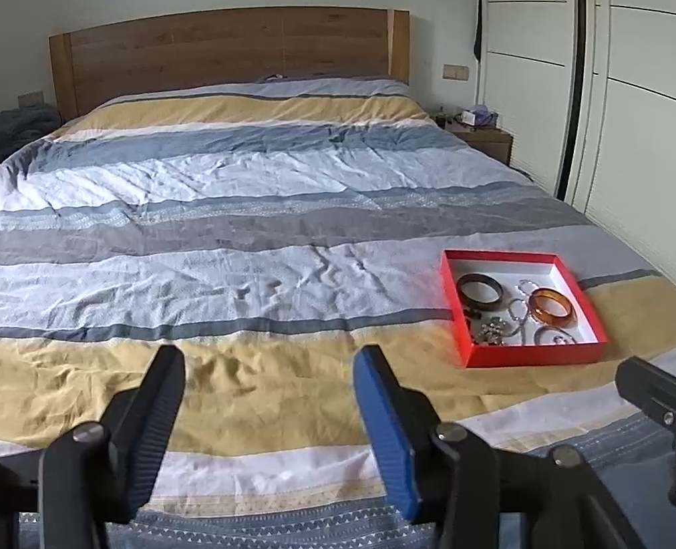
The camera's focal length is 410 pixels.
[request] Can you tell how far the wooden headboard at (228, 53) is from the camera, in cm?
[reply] 172.1
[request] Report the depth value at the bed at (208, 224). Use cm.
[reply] 72.4
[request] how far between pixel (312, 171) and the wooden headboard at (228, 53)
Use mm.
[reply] 1163
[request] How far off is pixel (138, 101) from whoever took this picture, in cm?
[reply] 145.3
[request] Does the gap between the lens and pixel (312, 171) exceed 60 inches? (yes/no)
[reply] No
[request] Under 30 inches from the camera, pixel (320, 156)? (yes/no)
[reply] No
